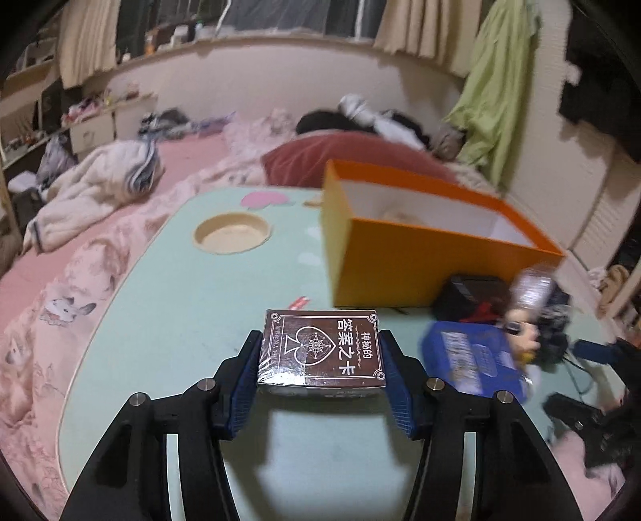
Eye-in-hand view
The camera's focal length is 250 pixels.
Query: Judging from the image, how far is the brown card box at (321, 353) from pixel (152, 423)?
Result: ~3.0 inches
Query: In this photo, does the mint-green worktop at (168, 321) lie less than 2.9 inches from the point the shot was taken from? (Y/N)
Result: N
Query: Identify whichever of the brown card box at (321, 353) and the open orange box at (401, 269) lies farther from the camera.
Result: the open orange box
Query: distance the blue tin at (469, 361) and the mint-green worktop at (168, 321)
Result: ~7.1 inches
